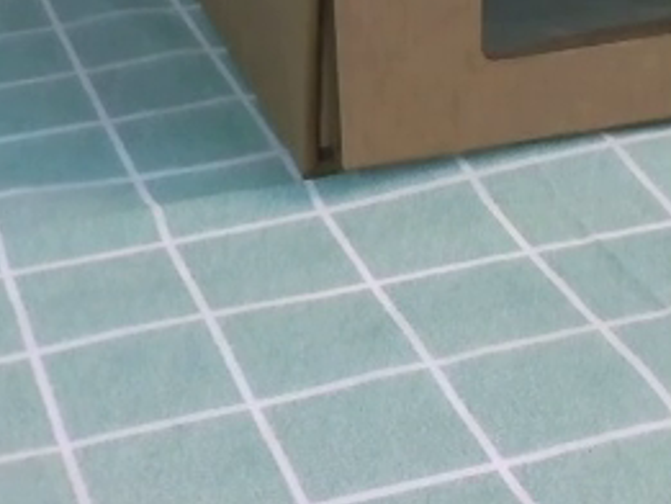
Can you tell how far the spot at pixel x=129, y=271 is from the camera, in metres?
It's about 0.436 m away.
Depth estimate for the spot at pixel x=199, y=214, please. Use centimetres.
Roughly 46.2 cm.
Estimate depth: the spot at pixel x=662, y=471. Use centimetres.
Its depth is about 37.3 cm.
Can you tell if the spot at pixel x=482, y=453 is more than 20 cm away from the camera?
yes
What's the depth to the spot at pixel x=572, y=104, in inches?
The spot at pixel x=572, y=104 sits about 19.2 in away.
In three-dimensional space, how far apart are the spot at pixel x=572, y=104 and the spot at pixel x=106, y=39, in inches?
They're about 6.9 in apart.
